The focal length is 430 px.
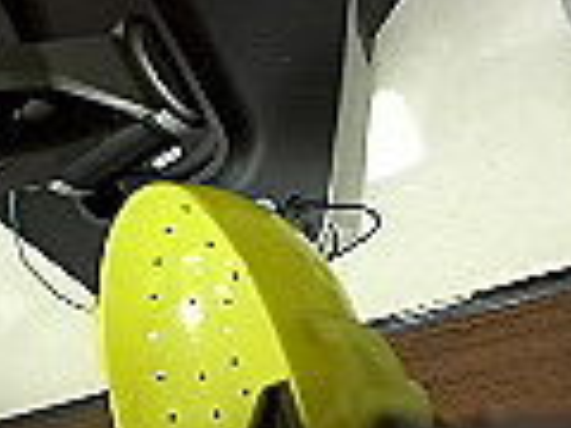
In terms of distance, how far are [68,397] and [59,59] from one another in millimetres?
1110

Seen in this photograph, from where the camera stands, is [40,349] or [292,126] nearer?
[292,126]

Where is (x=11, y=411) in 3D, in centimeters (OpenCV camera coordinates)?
(-80.9, 58.6, 124.1)

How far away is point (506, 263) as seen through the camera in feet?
2.48

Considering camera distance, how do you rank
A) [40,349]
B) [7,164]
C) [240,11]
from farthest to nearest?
[40,349], [240,11], [7,164]

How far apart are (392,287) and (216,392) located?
662 mm

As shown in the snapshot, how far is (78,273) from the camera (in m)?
0.58

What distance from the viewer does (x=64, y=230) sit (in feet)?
1.87

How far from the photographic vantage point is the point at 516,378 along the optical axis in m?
0.81

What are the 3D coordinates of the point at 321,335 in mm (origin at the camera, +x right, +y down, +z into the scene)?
(11, 38, 136)

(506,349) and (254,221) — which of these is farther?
(506,349)

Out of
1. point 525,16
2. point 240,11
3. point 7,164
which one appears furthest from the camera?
point 525,16

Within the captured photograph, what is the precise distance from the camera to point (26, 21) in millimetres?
539

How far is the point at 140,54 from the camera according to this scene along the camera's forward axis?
15.34 inches

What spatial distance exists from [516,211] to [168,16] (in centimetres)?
61.2

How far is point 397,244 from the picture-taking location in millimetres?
789

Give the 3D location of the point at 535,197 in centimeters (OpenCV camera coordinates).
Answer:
(40.6, -2.7, 71.4)

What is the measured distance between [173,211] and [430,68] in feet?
2.03

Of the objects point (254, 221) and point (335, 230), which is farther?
point (335, 230)

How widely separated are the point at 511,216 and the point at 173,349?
0.68 metres

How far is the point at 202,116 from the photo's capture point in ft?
1.41

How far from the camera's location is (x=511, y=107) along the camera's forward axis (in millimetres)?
685

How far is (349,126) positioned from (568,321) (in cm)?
57.4
